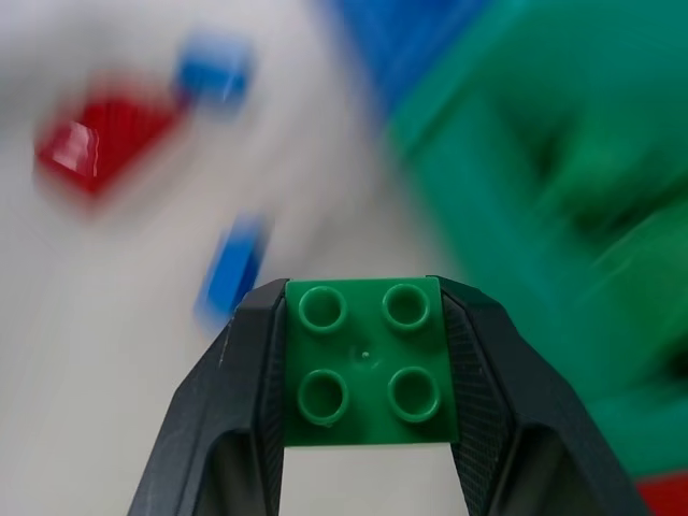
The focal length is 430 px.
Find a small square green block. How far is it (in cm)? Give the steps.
Position in the image: (368, 364)
Edges: (366, 280), (370, 443)
Span in pixels = sqrt((370 - 366)**2 + (443 - 280)**2) = 163 px
Actual span ~ 3.1 cm
Depth = focal length * actual span / span in pixels = 430 * 3.1 / 163 = 8.2 cm
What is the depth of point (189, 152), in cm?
18.9
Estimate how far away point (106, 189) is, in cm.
17.5
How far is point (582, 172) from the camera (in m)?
0.14
